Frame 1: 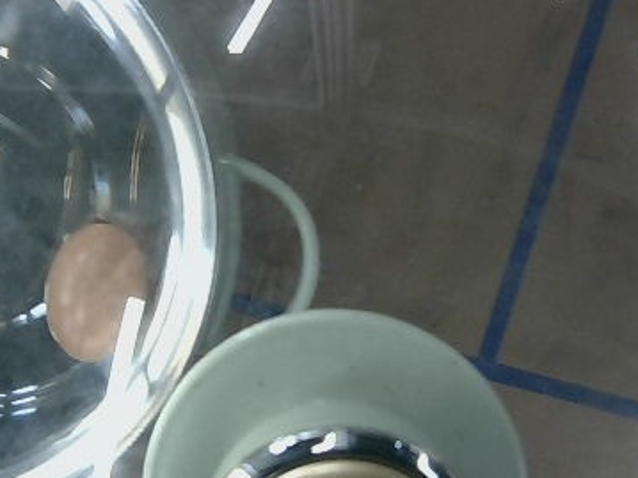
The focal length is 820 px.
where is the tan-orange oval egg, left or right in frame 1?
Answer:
left
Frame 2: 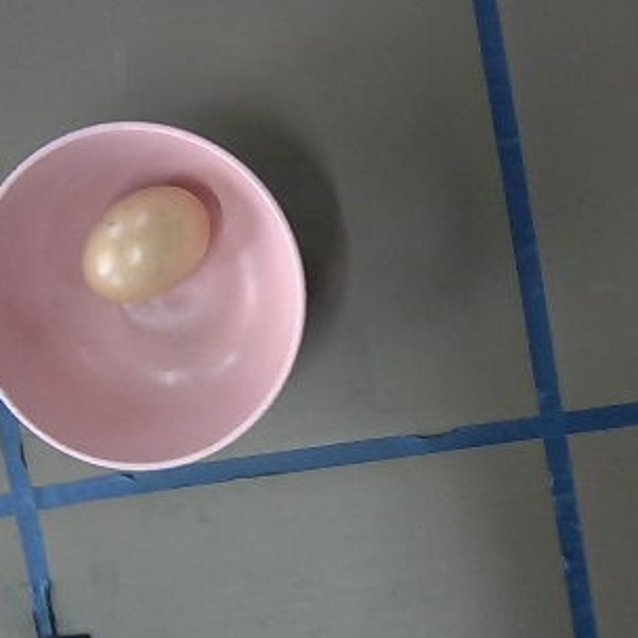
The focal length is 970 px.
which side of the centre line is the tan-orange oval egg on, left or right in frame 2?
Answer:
left
